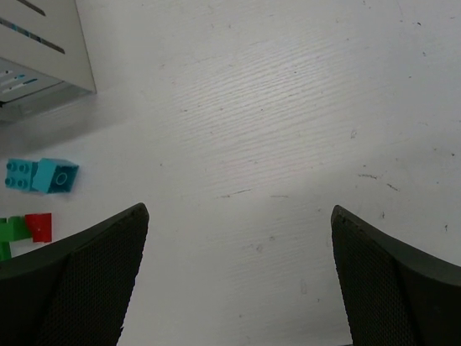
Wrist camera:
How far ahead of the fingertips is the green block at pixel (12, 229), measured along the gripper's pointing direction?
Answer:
3 inches
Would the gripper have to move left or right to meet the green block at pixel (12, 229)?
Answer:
left
